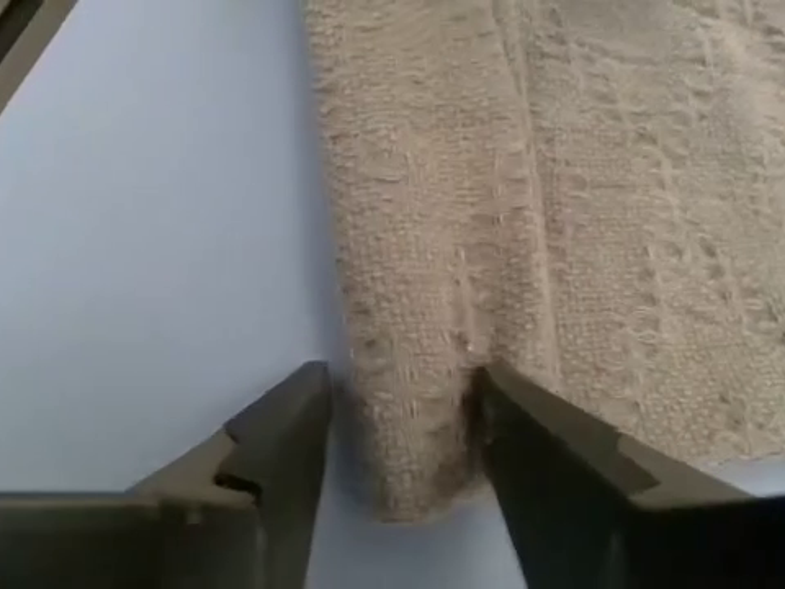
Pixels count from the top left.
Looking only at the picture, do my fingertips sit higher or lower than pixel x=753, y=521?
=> Higher.
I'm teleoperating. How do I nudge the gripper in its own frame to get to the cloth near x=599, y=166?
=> Right by 2.0 inches / up by 1.6 inches / forward by 1.4 inches.
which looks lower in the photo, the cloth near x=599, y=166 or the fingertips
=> The fingertips.
